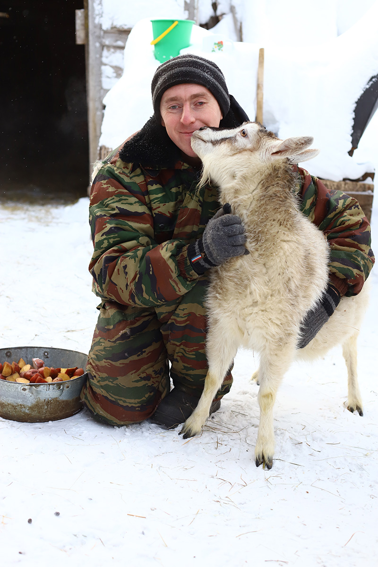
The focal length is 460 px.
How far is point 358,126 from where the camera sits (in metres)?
4.87

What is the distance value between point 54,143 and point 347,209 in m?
11.7

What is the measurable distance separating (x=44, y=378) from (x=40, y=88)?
12276 millimetres

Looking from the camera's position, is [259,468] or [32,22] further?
[32,22]

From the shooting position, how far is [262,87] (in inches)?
198

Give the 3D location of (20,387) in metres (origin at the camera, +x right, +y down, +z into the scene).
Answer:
(-0.81, 0.50, 2.23)

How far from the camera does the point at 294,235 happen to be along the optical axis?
217 centimetres

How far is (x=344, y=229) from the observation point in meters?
2.54

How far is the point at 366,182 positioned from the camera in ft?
15.7

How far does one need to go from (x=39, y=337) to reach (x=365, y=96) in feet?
13.2

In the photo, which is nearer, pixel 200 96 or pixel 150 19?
pixel 200 96

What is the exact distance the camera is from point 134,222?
2.30 meters

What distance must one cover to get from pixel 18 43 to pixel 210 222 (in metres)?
12.5

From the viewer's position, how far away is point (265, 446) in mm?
2164

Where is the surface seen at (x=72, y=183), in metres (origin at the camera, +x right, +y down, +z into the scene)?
(-2.63, -2.26, 10.48)

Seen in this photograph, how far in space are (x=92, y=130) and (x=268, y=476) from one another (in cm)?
562

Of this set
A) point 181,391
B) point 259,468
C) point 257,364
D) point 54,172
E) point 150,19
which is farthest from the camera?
point 54,172

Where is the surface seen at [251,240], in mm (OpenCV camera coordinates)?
(290, -200, 2150)

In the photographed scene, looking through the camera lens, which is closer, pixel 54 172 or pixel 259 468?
pixel 259 468

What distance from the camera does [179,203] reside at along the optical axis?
8.05ft

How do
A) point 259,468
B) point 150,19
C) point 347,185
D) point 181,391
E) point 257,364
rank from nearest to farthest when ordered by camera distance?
point 259,468
point 181,391
point 257,364
point 347,185
point 150,19

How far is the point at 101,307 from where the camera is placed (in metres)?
2.46

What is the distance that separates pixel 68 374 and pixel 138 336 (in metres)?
0.48
